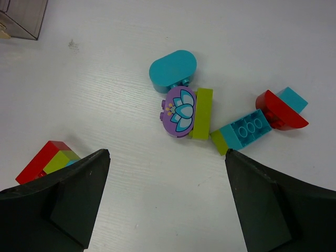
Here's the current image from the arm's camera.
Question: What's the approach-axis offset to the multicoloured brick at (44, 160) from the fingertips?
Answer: Approx. 5.1 cm.

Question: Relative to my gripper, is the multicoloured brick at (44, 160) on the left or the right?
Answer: Left.

